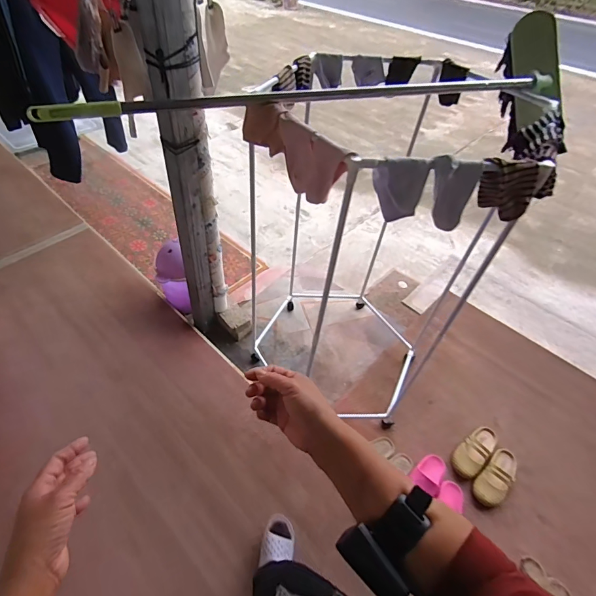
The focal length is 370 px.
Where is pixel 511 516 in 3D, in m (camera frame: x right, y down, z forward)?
(0.734, 0.762, 1.436)

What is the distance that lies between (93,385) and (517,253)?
2.41 metres

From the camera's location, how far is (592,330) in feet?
6.72

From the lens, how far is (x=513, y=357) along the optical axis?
1.87 m

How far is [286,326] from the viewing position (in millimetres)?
1963

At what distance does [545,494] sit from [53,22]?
244.9 cm

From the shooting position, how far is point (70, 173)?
1870 millimetres

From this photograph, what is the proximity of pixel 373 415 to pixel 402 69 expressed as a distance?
4.044 ft

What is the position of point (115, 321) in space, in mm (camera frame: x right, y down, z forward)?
(-868, 110, 1689)

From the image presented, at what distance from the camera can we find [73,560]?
1.12 meters

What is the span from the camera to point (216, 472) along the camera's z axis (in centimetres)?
136.7

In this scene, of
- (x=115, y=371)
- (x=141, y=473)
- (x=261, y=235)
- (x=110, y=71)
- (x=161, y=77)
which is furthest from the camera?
(x=261, y=235)

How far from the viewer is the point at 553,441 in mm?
1632

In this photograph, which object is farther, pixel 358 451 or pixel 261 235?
pixel 261 235

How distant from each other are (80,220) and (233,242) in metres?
0.99

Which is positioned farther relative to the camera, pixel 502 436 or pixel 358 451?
pixel 502 436

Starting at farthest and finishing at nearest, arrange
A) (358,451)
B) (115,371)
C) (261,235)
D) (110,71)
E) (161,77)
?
(261,235) > (115,371) > (110,71) > (161,77) > (358,451)

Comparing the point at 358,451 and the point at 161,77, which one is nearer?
the point at 358,451

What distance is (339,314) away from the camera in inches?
79.93

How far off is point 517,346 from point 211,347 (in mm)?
1450

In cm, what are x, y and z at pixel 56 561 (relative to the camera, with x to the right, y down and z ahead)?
(-22.9, 24.8, 34.1)

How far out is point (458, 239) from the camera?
2.52 meters

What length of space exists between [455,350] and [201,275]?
47.91 inches
